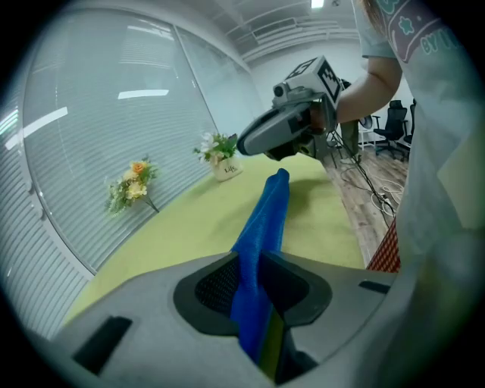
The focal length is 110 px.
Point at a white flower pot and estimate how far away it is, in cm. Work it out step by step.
Position in the image: (229, 167)
Edges: (215, 174), (240, 163)
Size in pixels = √((240 − 215)² + (174 − 163)²) = 27 px
True size ≈ 11.3 cm
Distance from the camera = focal length × true size / size in pixels = 110 × 11.3 / 27 = 46.0 cm
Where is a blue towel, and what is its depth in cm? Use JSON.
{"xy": [261, 232], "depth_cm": 12.3}
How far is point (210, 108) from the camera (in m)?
0.793
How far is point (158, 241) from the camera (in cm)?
23.0
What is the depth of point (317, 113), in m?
0.123
